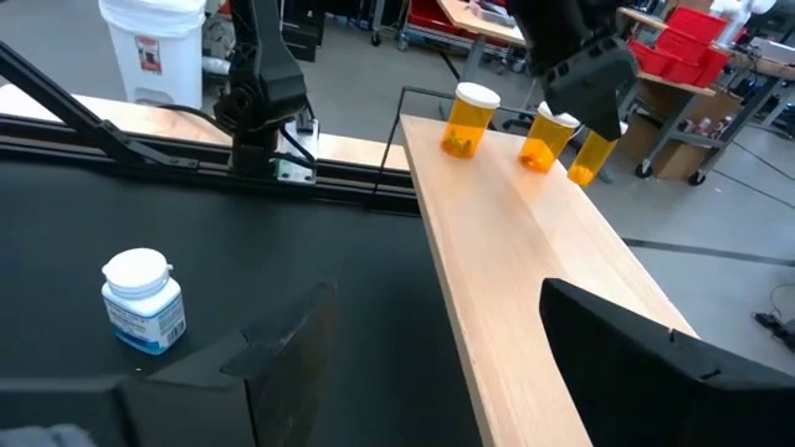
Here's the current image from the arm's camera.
To head to the white cap at [478, 94], should the white bottle at [142, 292] move down or up in the image?
Answer: Up
Relative to the white bottle at [142, 292], which way is the white cap at [478, 94] in the photo: right or left?
Answer: Right
